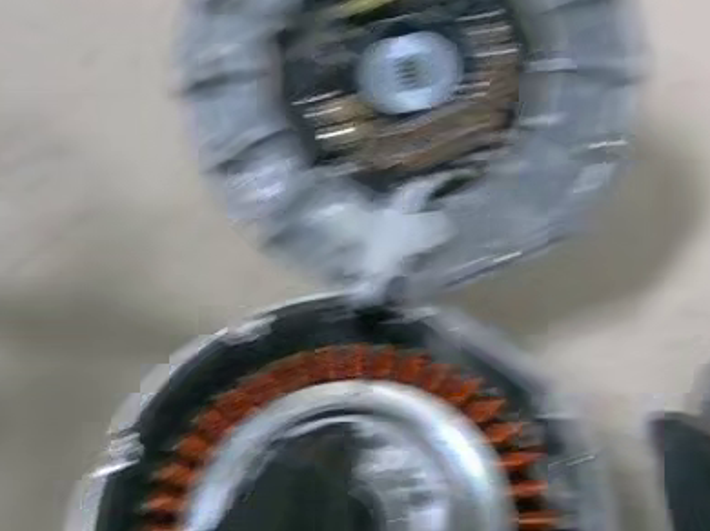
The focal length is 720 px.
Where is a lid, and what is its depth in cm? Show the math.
Pixel: (408, 100)
Edges: (192, 111), (628, 111)
Span in pixels = 628 − 192 = 436 px
Real span ≈ 8.9 cm
Distance from the camera = focal length × real span ÷ span in pixels = 720 × 8.9 ÷ 436 = 14.7 cm
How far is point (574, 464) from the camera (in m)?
0.137
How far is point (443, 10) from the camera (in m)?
0.148
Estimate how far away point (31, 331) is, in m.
0.186
